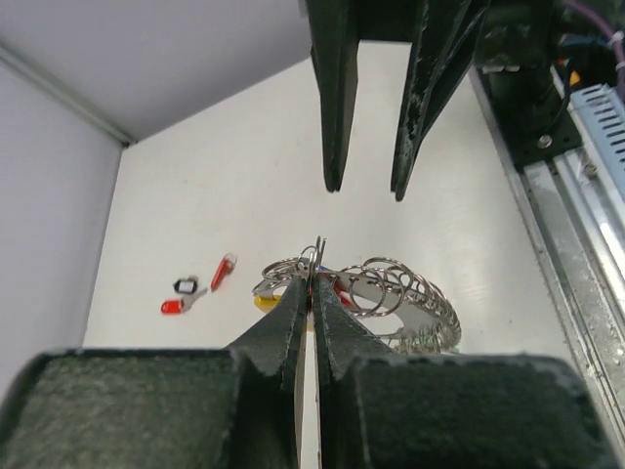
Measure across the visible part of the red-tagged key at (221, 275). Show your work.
True span ≈ 6.0 cm
Endpoints: (214, 290), (232, 254)
Span in pixels = √((232 - 214)² + (290 - 254)²) = 40 px
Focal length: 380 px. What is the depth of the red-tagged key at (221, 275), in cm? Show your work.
Depth = focal length · true span / span in pixels = 380 · 6.0 / 40 = 57.0 cm
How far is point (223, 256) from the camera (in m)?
0.584
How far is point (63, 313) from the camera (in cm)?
66.7
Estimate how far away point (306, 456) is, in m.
0.413
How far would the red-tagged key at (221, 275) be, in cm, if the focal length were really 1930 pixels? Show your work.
Depth = focal length · true span / span in pixels = 1930 · 6.0 / 40 = 289.5 cm
